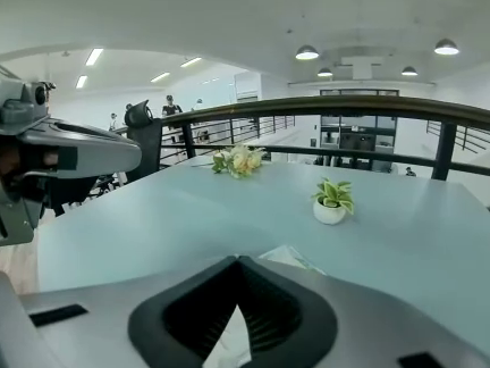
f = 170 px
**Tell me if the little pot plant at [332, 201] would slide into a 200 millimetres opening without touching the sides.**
Yes

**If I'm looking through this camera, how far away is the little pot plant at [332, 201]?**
Approx. 287 millimetres

